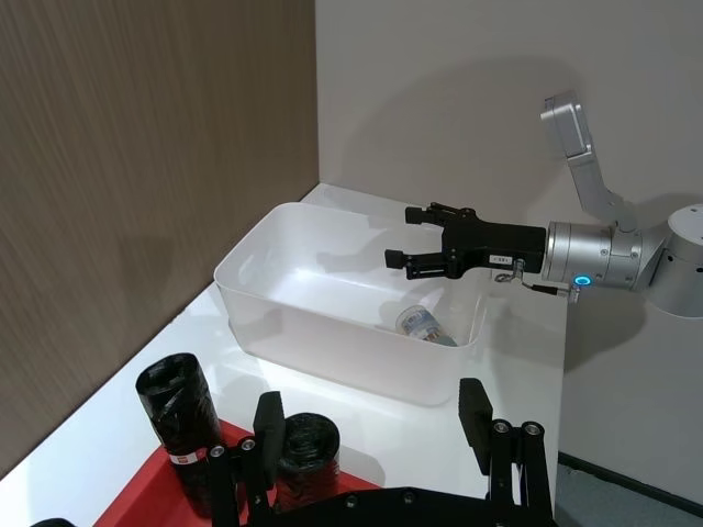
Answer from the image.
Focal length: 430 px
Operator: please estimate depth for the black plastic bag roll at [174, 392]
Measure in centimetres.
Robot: Roughly 30.8 centimeters.
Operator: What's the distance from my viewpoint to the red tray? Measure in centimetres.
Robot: About 35.8 centimeters.
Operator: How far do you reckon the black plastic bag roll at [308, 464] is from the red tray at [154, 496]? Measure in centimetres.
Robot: They're about 17.8 centimeters apart.
